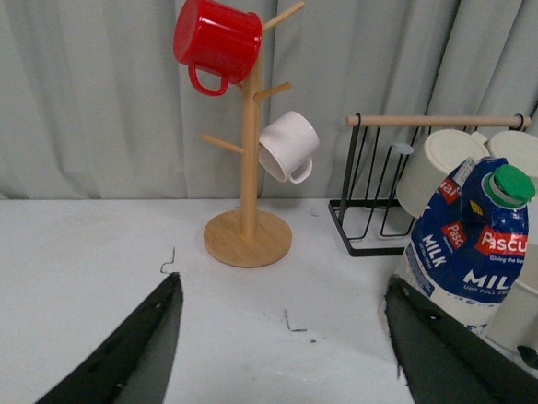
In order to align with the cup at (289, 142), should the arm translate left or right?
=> Right
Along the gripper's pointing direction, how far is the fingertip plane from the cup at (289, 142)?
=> 350 mm
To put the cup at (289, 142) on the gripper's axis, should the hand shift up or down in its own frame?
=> Down
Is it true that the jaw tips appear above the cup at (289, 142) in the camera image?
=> No
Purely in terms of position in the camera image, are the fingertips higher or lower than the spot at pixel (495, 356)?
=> Higher
